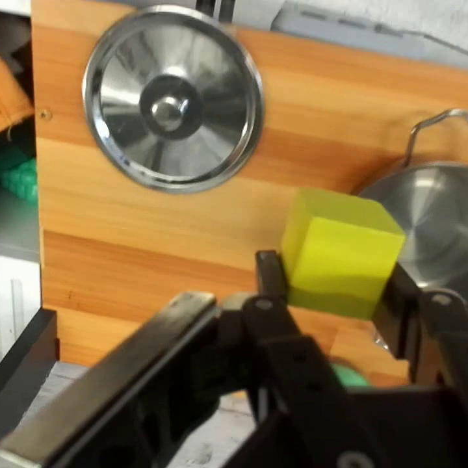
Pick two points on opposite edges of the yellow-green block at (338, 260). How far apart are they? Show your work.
Real size ≈ 4.1 cm
Opposite edges: (328, 311), (352, 196)
Size in pixels = √((352 - 328)² + (311 - 196)²) = 117 px
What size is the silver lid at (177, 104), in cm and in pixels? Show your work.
Real size ≈ 10.0 cm
Opposite edges: (105, 32), (240, 167)
Size in pixels = √((240 - 105)² + (167 - 32)²) = 191 px
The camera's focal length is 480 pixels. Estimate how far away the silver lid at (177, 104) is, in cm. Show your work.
Depth = focal length · real size / size in pixels = 480 · 10.0 / 191 = 25.1 cm
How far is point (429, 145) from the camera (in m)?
0.262
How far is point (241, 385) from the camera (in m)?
0.121
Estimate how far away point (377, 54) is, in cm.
24.4
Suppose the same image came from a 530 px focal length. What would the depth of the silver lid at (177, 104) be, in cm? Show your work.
Depth = focal length · real size / size in pixels = 530 · 10.0 / 191 = 27.7 cm
